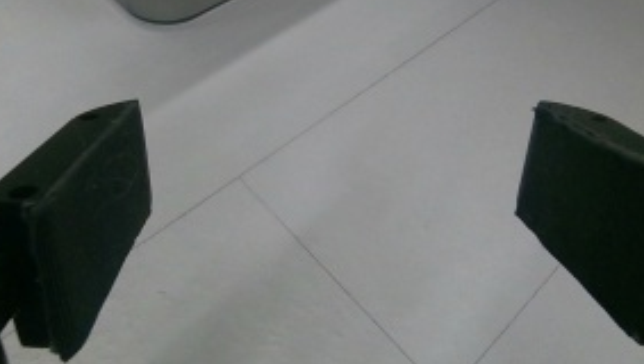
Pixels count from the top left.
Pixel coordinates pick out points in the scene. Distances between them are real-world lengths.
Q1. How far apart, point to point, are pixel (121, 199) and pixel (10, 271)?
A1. Looks like 24 millimeters.

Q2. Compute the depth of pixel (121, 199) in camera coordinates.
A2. It's 90 millimeters away.

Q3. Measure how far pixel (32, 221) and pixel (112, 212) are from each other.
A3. My estimate is 20 millimeters.

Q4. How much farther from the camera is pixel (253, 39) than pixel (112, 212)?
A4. Looks like 116 millimeters.

